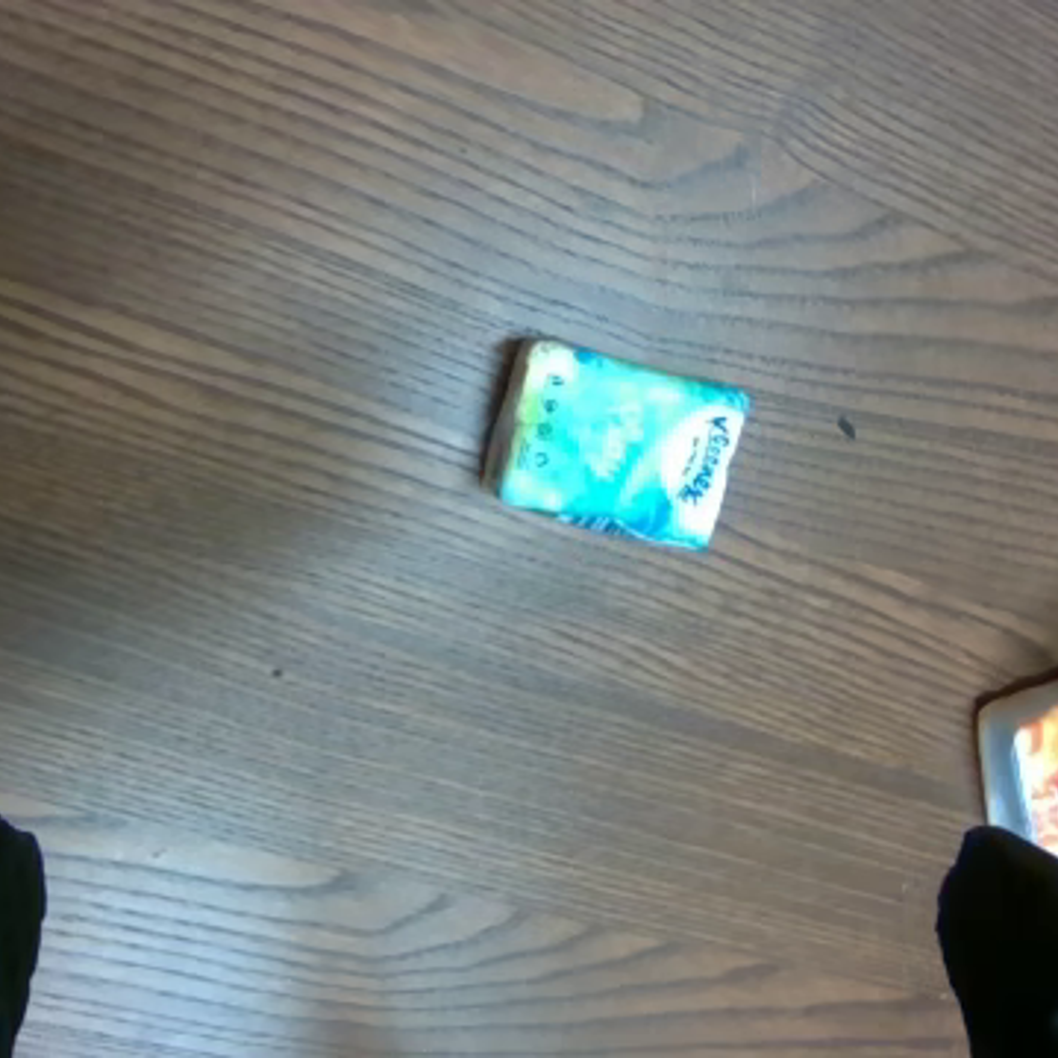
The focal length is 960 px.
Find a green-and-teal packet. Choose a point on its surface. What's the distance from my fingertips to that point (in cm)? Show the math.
Where the fingertips would meet: at (474, 869), depth ≈ 9.5 cm
Green-and-teal packet: at (612, 436), depth ≈ 29.8 cm
Forward = object depth − fingertip depth = 29.8 − 9.5 = 20.3 cm
Right of the fingertips ≈ 4.1 cm
Down from the fingertips ≈ -6.4 cm
Straight-line distance = √(forward² + right² + down²) = √(20.3² + 4.1² + (-6.4)²) = 21.7 cm
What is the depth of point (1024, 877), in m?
0.084
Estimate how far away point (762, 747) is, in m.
0.363
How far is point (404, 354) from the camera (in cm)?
31.0
